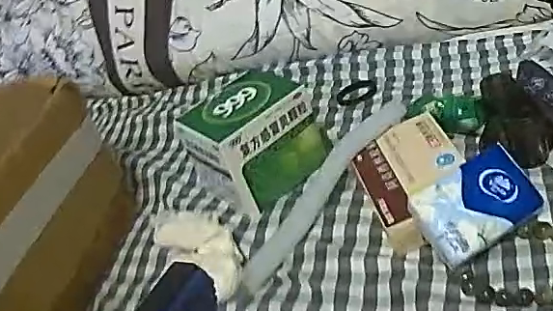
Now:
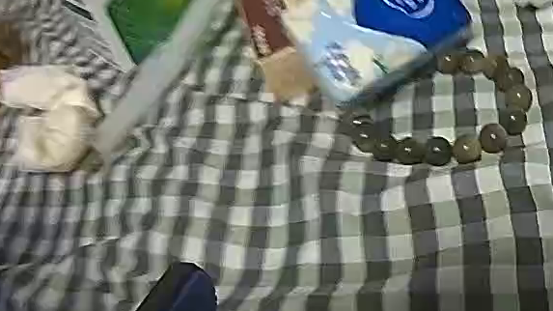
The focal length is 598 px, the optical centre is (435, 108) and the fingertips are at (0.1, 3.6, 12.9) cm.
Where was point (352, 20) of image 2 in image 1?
[462, 205]
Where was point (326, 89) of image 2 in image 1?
[443, 253]
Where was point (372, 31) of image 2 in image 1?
[476, 213]
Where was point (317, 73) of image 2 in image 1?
[438, 244]
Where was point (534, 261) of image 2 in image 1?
out of view
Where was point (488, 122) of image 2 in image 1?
out of view
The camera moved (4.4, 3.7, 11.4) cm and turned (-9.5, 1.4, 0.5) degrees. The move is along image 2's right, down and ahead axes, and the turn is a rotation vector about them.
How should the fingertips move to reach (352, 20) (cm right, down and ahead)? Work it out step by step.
Match in image 1: (462, 205)
Lens distortion: small
Without the rotation = (462, 205) rotated by (9.5, -1.4, -0.5) degrees = (447, 105)
Shift in x = 447 - 352 = 95 px
Pixels from centre = 447 - 435 = 12 px
Depth = (focal length * move right - pixels from centre * move ahead) / shift = (598 * 4.4 - 12 * 11.4) / 95 = (2631.2 - 136.8) / 95 = 2494.4 / 95 = 26.3 cm
Right of the camera = (x - centre x) * depth / focal length = (352 - 435) * 26.3 / 598 = -3.7 cm
Down from the camera = (y - centre y) * depth / focal length = (20 - 108) * 26.3 / 598 = -3.9 cm
From the fingertips = (right, down, depth) - fingertips = (-3.7, -3.9, 26.3) - (0.1, 3.6, 12.9) = (-3.8, -7.5, 13.4) cm
Between the fingers? no
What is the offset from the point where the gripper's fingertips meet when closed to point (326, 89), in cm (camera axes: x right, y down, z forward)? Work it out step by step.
Match in image 1: (443, 253)
Lens distortion: small
Without the rotation = (443, 253) rotated by (9.5, -1.4, -0.5) degrees = (429, 151)
Shift in x = 429 - 326 = 103 px
Pixels from centre = 429 - 435 = -6 px
Depth = (focal length * move right - pixels from centre * move ahead) / shift = (598 * 4.4 - (-6) * 11.4) / 103 = (2631.2 - (-68.4)) / 103 = 2699.6 / 103 = 26.2 cm
Right of the camera = (x - centre x) * depth / focal length = (326 - 435) * 26.2 / 598 = -4.8 cm
Down from the camera = (y - centre y) * depth / focal length = (89 - 108) * 26.2 / 598 = -0.8 cm
From the fingertips = (right, down, depth) - fingertips = (-4.8, -0.8, 26.2) - (0.1, 3.6, 12.9) = (-4.9, -4.4, 13.3) cm
Between the fingers? no
